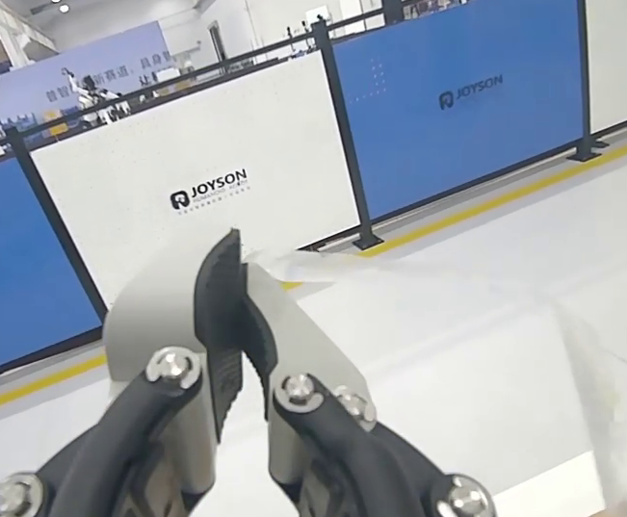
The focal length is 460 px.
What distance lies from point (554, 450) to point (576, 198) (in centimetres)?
170.2

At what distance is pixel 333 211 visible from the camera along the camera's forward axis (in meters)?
2.594

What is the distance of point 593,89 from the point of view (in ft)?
9.682

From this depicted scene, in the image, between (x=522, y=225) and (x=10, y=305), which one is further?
(x=522, y=225)

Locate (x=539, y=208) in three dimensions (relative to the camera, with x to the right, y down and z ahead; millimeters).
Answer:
(1160, -259, 2589)

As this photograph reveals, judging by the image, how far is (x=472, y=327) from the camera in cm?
183.8

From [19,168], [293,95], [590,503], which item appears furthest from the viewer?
[293,95]

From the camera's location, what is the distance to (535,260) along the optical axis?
7.061 feet

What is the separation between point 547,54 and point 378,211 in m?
1.275

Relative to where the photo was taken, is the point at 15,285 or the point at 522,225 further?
the point at 522,225

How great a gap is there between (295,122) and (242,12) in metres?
4.830

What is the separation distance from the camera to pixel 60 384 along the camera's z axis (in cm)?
208.3

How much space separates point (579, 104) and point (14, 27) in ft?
19.759

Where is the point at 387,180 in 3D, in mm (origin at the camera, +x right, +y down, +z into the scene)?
(401, -430, 2651)

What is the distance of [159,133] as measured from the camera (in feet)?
6.901

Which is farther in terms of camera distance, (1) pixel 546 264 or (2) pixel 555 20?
(2) pixel 555 20

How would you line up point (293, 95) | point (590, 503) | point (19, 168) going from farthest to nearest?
point (293, 95) → point (19, 168) → point (590, 503)

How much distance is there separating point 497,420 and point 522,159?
1969 millimetres

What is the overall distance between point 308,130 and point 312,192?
0.321m

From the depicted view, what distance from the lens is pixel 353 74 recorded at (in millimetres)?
2389

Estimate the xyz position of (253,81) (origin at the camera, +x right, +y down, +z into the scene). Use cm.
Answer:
(-28.2, -84.9, 219.7)

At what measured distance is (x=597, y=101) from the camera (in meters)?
2.990

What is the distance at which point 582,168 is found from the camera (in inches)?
114.50
